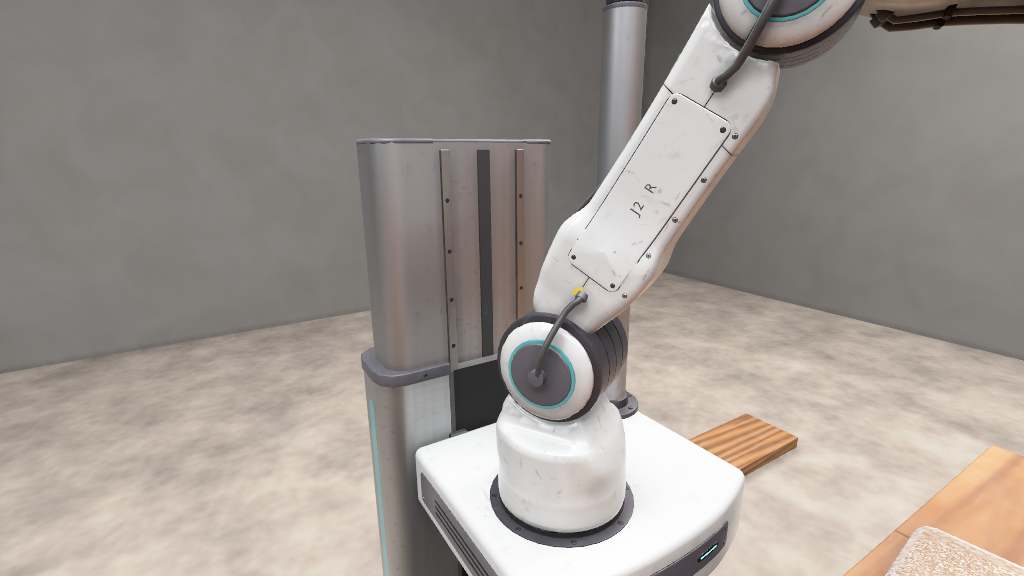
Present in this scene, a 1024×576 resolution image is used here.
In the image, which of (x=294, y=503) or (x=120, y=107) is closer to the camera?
(x=294, y=503)

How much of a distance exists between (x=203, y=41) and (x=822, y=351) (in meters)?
4.50

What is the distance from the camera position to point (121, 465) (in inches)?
82.97

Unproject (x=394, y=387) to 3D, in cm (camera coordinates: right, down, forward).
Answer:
(-14.1, 12.0, 59.3)

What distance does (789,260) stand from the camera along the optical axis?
420.6 cm

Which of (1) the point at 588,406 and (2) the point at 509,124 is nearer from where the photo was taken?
(1) the point at 588,406

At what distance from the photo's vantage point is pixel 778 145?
4142 millimetres

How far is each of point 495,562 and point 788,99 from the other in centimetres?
458.8

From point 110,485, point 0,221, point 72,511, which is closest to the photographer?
point 72,511

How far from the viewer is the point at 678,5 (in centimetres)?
475.4

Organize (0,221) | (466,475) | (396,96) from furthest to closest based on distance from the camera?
(396,96) > (0,221) > (466,475)

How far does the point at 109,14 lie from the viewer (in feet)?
9.61

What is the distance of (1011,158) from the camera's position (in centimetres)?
297.4

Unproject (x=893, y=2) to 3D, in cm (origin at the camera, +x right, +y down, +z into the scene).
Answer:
(22.9, -17.1, 29.6)

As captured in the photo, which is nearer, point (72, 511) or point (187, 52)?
point (72, 511)

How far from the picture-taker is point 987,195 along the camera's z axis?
3089 millimetres

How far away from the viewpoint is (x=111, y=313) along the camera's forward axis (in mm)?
3246

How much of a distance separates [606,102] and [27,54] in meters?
3.76

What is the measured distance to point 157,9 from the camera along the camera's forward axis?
3.04 meters

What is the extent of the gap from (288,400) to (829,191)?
4109mm

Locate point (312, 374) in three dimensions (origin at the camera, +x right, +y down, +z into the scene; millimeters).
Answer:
(-1199, 520, 2965)

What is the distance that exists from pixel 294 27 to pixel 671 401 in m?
3.48

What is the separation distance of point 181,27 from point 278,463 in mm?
2819
